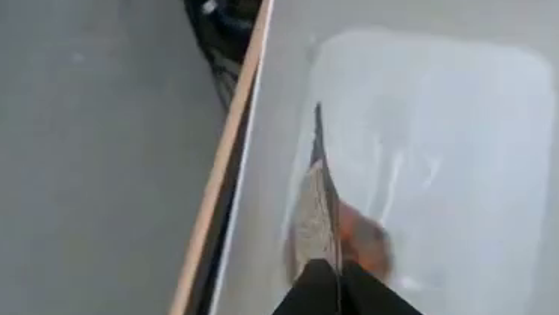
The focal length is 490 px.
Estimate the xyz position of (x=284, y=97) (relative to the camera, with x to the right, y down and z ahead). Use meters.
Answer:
(0.002, -0.025, 0.211)

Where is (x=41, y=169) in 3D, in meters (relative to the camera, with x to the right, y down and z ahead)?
(-0.580, 0.031, 1.201)

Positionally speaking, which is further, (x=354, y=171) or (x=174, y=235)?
(x=174, y=235)

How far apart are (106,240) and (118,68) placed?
0.417m

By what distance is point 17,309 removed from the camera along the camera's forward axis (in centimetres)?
113.6

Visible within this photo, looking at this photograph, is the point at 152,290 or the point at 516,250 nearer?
the point at 516,250

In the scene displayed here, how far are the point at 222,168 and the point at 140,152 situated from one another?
3.162 feet

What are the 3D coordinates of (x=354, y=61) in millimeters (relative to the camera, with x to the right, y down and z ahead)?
(39, -49, 254)

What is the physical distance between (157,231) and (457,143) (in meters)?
0.971

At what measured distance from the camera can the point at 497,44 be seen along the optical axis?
0.244m

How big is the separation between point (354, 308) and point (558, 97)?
0.669 ft

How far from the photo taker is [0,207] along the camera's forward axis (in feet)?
3.931

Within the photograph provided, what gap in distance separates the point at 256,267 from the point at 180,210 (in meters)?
0.952

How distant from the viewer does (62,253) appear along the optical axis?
1.147 meters

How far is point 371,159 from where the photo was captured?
0.243 m

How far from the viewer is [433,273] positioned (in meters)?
0.227

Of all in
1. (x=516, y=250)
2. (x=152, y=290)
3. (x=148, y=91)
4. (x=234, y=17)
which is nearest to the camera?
(x=516, y=250)

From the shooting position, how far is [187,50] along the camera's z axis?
1.200 m

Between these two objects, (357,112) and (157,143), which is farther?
(157,143)

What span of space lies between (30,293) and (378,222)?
3.755 ft

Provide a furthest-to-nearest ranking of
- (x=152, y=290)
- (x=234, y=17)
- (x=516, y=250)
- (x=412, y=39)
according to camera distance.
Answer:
(x=152, y=290) → (x=234, y=17) → (x=412, y=39) → (x=516, y=250)

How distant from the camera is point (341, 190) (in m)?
0.241

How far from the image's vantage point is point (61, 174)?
1190 millimetres
